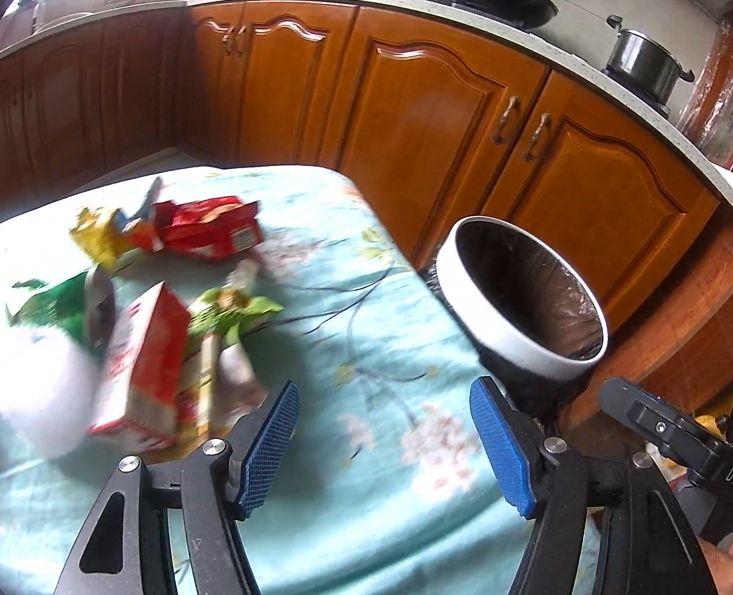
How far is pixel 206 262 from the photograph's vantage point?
0.766 feet

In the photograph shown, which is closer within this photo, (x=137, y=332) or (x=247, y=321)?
(x=137, y=332)

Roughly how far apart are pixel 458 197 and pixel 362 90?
330 mm

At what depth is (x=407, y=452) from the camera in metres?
0.161

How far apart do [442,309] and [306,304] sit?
10.5cm

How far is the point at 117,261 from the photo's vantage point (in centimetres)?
21.1

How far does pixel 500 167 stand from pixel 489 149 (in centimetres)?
4.3

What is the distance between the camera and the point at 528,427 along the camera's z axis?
0.264ft

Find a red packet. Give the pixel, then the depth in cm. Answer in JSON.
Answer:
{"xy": [207, 233], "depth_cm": 21.2}

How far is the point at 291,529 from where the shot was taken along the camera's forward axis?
0.396 ft

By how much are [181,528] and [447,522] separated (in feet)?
0.443

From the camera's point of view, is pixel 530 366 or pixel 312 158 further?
pixel 312 158

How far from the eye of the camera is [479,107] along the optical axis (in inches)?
20.64

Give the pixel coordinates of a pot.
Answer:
(645, 65)

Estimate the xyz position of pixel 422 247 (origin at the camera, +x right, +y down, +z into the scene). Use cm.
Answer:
(13.6, -12.2, 77.7)

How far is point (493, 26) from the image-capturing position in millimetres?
383

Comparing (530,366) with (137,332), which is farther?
(530,366)

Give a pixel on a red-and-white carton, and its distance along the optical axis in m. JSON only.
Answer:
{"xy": [146, 365], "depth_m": 0.126}

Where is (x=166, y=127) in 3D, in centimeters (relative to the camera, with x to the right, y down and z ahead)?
(-85.1, -70.5, 104.8)

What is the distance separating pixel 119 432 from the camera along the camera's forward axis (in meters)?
0.102

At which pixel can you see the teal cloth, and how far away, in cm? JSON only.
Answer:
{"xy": [327, 308], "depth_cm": 22.7}
